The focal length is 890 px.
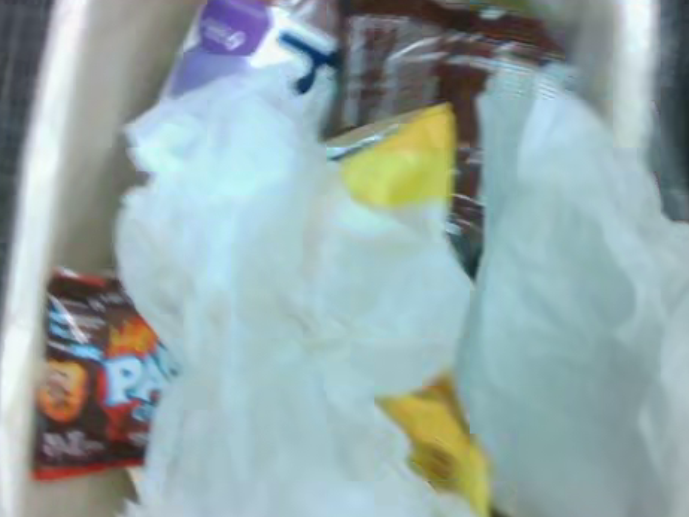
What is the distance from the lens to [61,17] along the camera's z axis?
32.4cm

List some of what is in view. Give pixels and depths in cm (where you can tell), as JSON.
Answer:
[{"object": "tissue", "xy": [613, 356]}, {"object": "trash bin", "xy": [39, 207], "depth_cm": 33.3}]

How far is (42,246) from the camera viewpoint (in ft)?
1.10

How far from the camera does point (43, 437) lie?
1.165 feet

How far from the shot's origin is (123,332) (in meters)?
0.36

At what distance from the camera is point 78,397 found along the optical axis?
0.36 m

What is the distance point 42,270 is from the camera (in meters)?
0.34
